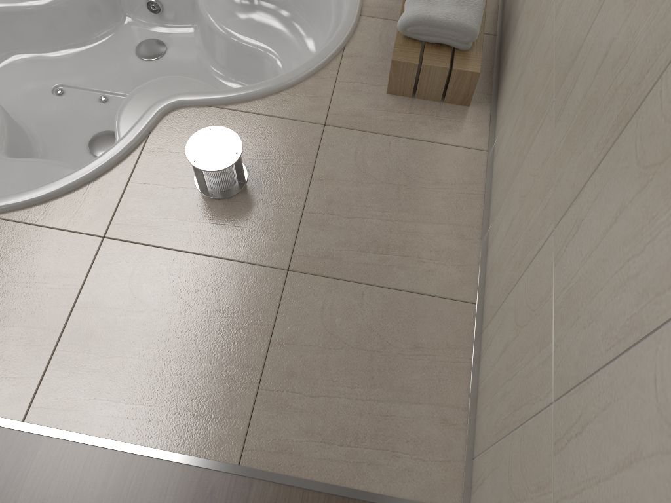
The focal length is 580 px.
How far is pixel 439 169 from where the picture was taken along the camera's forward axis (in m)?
1.68

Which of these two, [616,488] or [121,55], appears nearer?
[616,488]

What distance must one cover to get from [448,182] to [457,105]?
296 millimetres

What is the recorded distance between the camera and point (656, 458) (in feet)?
1.81

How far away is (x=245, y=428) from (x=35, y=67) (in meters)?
2.21

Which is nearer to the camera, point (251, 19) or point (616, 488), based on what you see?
point (616, 488)

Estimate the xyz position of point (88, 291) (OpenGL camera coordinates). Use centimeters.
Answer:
(-62, -10, -147)

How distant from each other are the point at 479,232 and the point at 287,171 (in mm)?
564

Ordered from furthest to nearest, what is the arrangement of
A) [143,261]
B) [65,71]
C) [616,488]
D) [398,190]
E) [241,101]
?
1. [65,71]
2. [241,101]
3. [398,190]
4. [143,261]
5. [616,488]

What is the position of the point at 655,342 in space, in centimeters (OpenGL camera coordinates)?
(33, -9, -59)

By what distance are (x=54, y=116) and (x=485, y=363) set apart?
2.17m

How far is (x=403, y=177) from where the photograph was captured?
1.66 meters

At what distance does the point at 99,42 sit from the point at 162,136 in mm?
1398

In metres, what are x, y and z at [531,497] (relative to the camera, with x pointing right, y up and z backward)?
(0.30, -0.37, -0.88)

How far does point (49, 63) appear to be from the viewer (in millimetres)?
2709

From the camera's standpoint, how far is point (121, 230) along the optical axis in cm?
155

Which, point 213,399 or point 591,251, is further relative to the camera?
point 213,399

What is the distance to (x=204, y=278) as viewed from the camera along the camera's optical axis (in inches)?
58.7

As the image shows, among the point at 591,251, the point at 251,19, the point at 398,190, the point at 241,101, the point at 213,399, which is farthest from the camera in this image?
the point at 251,19

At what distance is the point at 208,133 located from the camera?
1.55m

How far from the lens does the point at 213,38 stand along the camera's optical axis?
2.58 meters

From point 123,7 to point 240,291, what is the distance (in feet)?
6.62

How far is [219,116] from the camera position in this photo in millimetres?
1751
